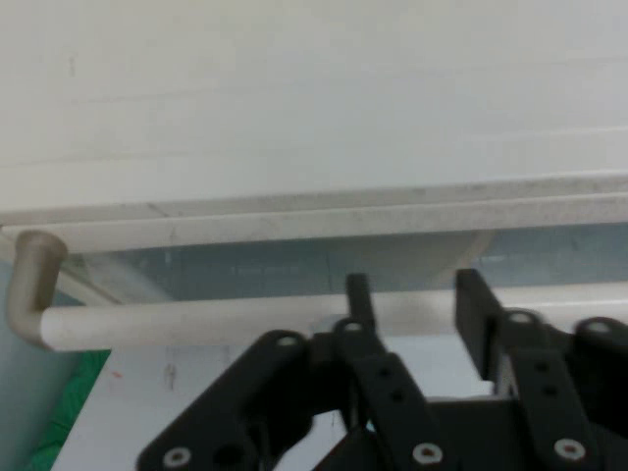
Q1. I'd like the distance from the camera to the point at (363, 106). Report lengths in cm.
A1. 22.9 cm

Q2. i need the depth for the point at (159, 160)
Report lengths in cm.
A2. 22.8 cm

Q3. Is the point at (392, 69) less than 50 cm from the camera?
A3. Yes

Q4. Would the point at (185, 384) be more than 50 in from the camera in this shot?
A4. No

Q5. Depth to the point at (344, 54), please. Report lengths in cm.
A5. 24.0 cm

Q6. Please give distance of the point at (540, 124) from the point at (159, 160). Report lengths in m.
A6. 0.142 m

